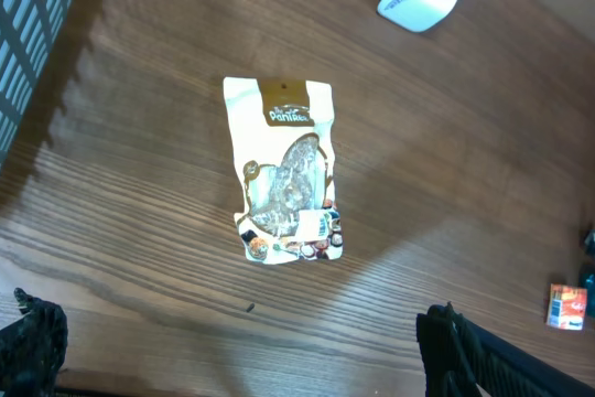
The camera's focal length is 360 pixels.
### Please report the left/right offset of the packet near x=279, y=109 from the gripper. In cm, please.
Right: 4.1 centimetres

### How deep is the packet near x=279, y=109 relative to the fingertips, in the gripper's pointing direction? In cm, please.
Roughly 36.1 centimetres

